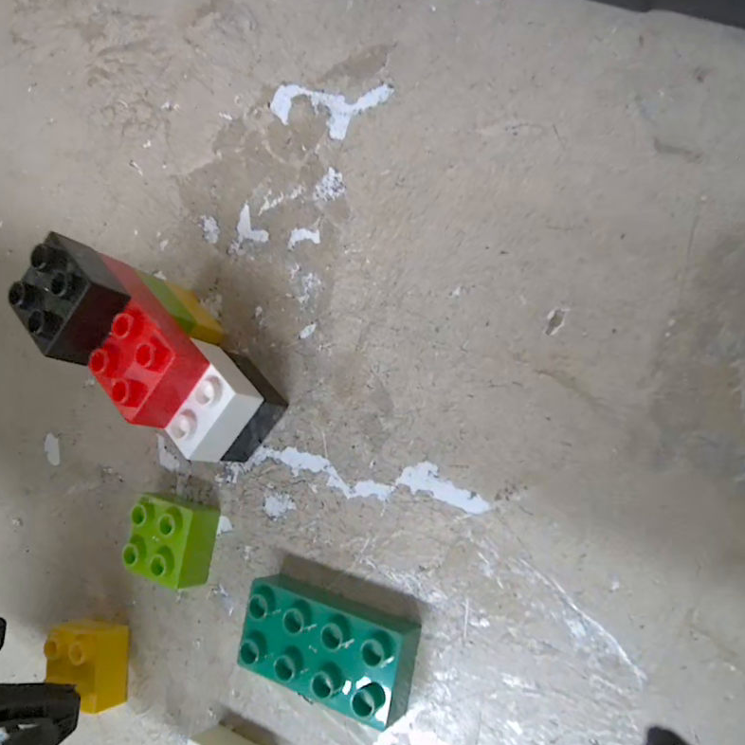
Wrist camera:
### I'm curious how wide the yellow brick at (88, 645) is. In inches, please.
1.4 in

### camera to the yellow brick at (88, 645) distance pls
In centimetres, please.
28.0 cm

